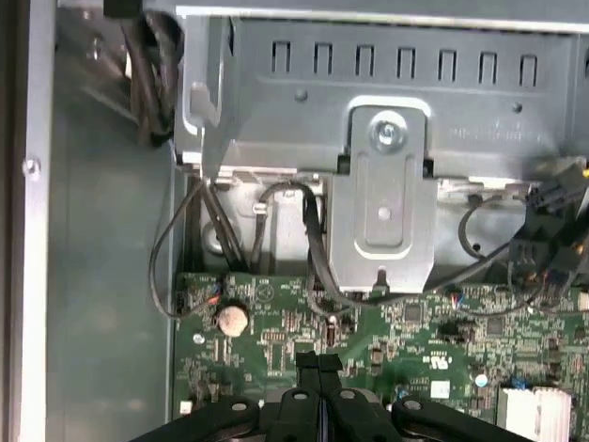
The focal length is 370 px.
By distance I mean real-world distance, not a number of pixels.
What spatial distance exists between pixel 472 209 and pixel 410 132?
0.114 m

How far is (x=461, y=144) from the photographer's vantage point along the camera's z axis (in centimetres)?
17.3

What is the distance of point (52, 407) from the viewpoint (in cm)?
11.6

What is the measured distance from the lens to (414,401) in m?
0.109

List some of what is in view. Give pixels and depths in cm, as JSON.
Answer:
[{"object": "round coin battery", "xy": [230, 318], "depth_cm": 25.0}, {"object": "metal bracket", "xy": [382, 197], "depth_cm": 17.2}]

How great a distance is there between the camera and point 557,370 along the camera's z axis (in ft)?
0.847

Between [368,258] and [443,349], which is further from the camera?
[443,349]

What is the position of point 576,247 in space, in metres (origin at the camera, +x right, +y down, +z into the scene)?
(0.131, 0.012, 0.170)

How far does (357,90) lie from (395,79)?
18 mm

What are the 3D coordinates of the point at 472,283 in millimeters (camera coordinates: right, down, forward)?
(126, 44, 259)

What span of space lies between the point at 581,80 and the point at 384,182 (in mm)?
100

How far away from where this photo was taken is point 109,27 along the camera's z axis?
14.1 centimetres

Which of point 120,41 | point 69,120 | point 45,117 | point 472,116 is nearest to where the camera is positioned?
point 45,117

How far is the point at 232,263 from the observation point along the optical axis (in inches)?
10.40

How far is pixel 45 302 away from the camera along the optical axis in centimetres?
10.8

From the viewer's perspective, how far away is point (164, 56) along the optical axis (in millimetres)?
137

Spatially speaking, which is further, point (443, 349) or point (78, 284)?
point (443, 349)

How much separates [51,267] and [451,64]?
0.590 ft
